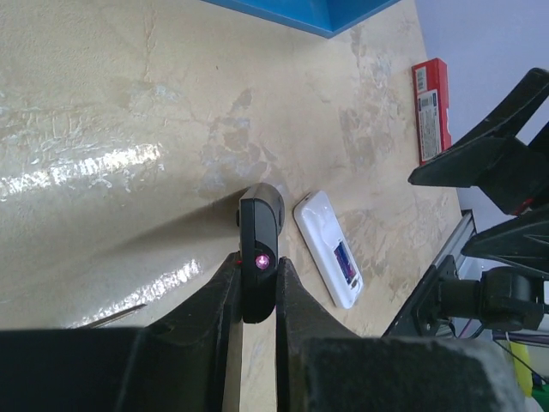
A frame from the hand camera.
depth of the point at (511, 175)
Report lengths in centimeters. Roughly 26.9 cm.
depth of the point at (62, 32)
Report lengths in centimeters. Roughly 20.4 cm.
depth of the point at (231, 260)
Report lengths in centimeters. Roughly 13.6 cm.
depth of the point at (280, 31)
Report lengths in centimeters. Roughly 35.2 cm.
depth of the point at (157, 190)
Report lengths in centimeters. Roughly 23.8 cm.
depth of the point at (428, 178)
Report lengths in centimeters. Roughly 27.2 cm.
